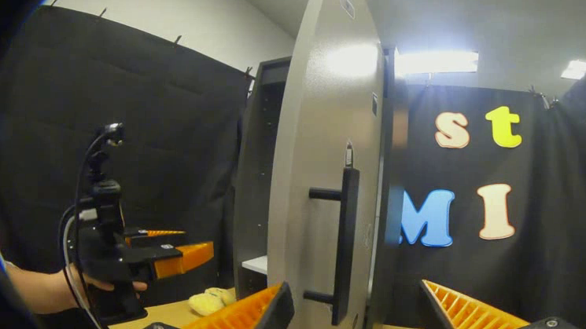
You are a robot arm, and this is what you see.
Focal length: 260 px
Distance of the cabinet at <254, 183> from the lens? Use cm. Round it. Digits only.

59

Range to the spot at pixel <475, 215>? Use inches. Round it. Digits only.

33

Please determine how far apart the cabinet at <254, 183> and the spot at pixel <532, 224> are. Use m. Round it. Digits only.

1.08

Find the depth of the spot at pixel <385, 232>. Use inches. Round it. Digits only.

17

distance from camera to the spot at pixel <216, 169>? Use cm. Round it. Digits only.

142

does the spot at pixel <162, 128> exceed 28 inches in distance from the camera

Yes.

